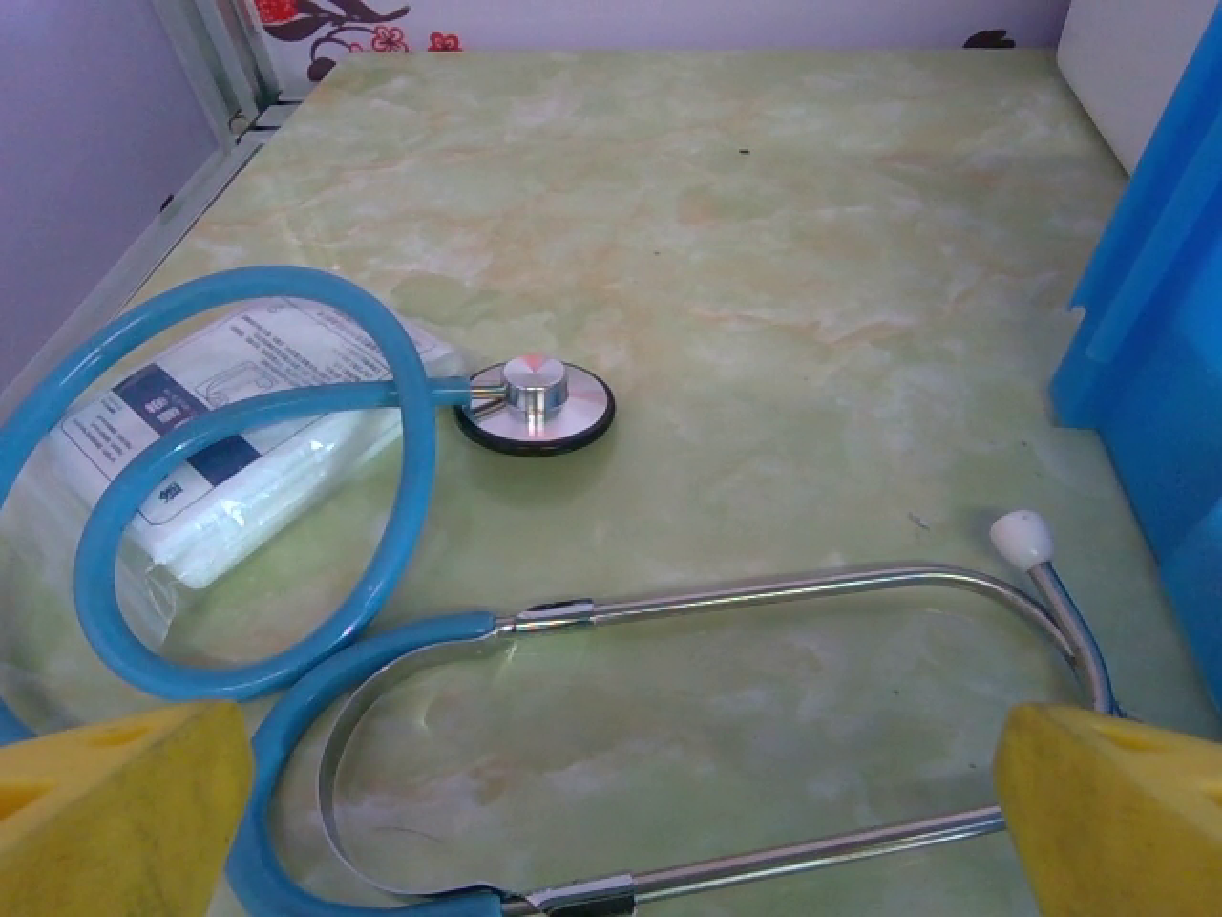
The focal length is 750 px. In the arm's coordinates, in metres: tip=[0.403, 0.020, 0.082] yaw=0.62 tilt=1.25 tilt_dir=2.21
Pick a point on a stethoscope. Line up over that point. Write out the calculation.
Stethoscope: at (531, 405)
Where the gripper would land: (636, 846)
Error right in the image ≈ -0.029 m
Error up in the image ≈ 0.106 m
Image right, in the arm's axes = (cos(yaw), sin(yaw)) = (cos(0.62), sin(0.62)) = (0.814, 0.581)
Image up, in the arm's axes = (-sin(yaw), cos(yaw)) = (-0.581, 0.814)
Move = error right * image right + error up * image up = -0.029 * (0.814, 0.581) + 0.106 * (-0.581, 0.814) = (-0.085, 0.069) m
New position = tip + move = (0.403, 0.020) + (-0.085, 0.069) = (0.318, 0.089) m
Distance to move = sqrt((-0.085)^2 + 0.069^2) = 0.109 m
Already lined up (within 0.02 m)? 0.109 >= 0.02, so no
